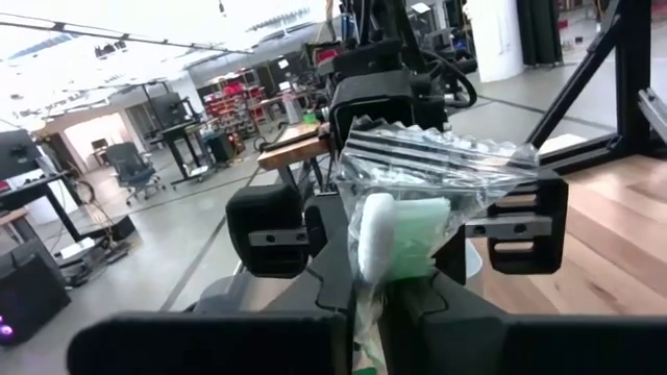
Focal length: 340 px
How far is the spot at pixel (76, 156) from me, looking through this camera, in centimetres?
460.5 centimetres
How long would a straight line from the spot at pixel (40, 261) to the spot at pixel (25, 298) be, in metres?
0.316 metres
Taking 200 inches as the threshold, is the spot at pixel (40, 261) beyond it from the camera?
No
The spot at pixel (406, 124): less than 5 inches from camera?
No
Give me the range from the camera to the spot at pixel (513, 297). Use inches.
15.5 inches
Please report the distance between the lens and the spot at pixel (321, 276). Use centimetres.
7.3 centimetres
